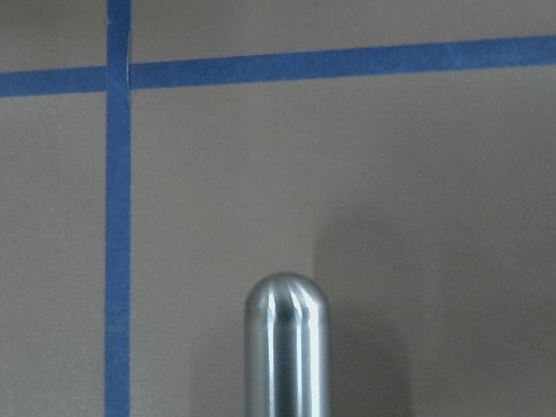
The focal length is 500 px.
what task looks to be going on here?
not clear, maybe poking or pushing something on the surface
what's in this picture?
a shiny metal rod with a rounded end over a plain grey surface, with two strips of blue tape crossing near the top left.
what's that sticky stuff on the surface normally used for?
masking or marking out areas
Distance of the spot at column 273, row 62 from camera < 20 inches? Answer in JSON.
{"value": true}
